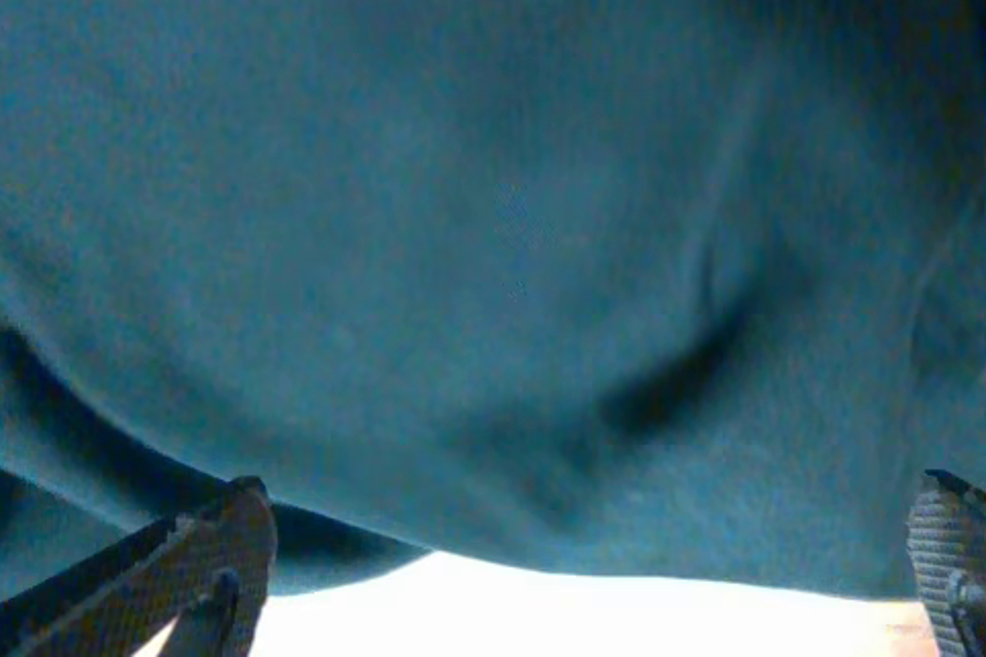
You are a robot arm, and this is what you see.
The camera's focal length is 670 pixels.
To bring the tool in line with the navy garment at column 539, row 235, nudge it left.
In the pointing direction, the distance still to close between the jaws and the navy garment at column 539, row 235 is 75 mm.
